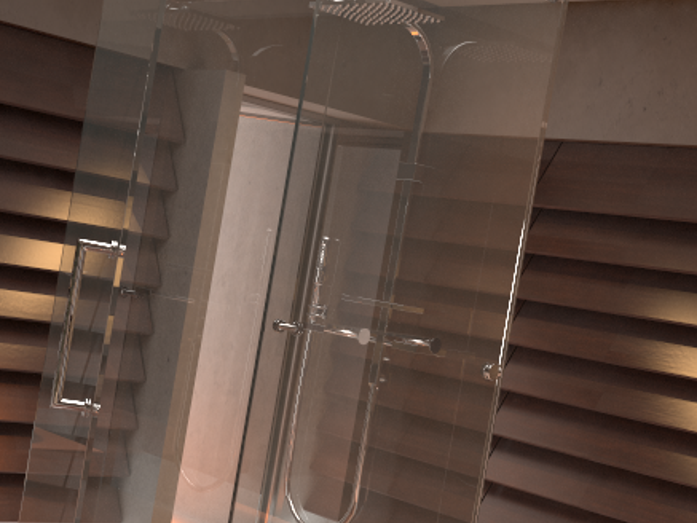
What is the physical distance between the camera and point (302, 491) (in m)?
3.49

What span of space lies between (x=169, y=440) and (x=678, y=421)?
2.01m

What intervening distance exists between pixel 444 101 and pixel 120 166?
35.0 inches

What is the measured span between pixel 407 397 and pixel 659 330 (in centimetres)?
206

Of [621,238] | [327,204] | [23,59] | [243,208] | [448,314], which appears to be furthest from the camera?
[621,238]

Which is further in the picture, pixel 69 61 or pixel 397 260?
pixel 69 61

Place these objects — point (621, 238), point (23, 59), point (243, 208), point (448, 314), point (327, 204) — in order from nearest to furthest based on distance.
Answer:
point (327, 204), point (448, 314), point (243, 208), point (23, 59), point (621, 238)

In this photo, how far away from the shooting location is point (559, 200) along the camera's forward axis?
19.1 ft

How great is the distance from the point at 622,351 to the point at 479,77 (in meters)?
2.07

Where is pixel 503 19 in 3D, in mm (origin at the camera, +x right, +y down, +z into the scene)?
(401, -634, 3810)

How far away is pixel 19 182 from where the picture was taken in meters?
5.06

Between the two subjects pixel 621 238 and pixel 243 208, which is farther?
pixel 621 238

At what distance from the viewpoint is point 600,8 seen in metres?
5.89

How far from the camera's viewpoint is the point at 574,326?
5754mm

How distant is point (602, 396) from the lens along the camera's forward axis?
5581 mm

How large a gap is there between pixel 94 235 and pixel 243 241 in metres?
0.99

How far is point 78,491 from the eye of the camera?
315cm

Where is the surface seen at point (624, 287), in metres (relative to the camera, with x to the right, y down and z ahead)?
(1.05, 0.10, 5.61)

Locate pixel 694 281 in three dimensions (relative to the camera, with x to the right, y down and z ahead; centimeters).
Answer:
(127, 8, 544)

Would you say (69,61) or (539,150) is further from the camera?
(69,61)

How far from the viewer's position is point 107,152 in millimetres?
3502

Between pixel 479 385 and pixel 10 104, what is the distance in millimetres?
2065

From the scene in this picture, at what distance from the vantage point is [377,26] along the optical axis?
349 centimetres
